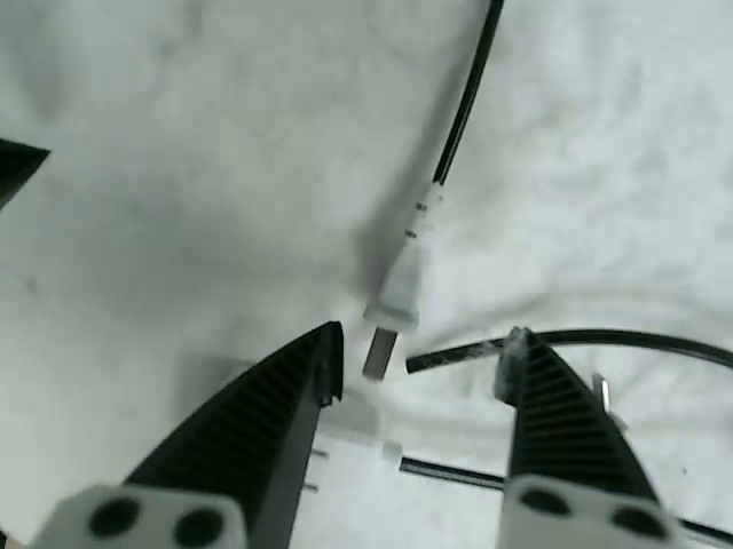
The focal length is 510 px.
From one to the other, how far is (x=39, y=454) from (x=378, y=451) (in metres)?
0.110

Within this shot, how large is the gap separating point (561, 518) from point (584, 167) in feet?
0.322

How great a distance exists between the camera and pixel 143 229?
5.72 inches

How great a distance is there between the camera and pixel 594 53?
13.2 centimetres

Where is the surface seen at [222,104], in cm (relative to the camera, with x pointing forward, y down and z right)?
(13.5, -4.5, -4.0)

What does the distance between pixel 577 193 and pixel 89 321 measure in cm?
14.5

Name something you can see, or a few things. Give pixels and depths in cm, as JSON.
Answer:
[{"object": "white two-prong plug", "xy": [401, 287], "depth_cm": 15.1}]

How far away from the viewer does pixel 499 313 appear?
154 millimetres

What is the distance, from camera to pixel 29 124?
13.6cm

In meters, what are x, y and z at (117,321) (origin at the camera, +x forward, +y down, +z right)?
(0.154, 0.014, -0.077)

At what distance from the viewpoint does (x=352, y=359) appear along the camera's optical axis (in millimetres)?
158

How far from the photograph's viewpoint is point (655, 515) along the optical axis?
0.073 m

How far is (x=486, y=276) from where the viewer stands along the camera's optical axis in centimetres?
15.0

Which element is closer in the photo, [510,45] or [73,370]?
[510,45]

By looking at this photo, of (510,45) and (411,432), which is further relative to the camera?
(411,432)

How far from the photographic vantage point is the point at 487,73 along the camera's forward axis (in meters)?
0.134

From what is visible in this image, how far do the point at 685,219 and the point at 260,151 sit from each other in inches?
4.69
